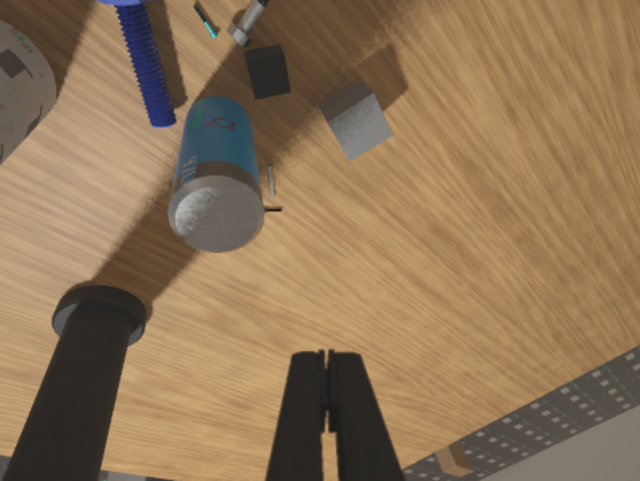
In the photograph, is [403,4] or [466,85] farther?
[466,85]

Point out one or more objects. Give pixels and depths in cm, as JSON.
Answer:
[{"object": "bolt", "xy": [206, 23], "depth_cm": 26.3}, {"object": "can", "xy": [217, 178], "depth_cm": 19.9}, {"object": "block", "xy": [268, 71], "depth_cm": 26.9}, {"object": "cube", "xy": [355, 118], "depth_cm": 29.0}]

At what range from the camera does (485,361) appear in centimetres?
65.4

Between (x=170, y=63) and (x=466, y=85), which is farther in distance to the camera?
(x=466, y=85)

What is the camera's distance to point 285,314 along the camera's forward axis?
0.48m

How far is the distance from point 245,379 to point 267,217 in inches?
11.36

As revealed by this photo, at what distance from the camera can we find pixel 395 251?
445 mm

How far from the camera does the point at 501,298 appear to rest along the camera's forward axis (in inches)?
21.49

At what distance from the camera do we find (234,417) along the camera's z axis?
2.007 ft

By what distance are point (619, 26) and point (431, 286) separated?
12.36 inches

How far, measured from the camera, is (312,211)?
1.265 ft

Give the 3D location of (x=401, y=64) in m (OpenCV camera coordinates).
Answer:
(0.066, -0.143, 0.312)

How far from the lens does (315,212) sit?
38.7 cm

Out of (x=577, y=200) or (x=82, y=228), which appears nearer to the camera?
(x=82, y=228)

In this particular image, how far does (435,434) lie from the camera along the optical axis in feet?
2.69

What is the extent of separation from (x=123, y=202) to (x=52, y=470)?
8.30 inches

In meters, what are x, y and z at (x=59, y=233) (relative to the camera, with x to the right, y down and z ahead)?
(-0.239, -0.006, 0.345)

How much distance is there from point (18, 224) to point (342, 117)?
0.976ft
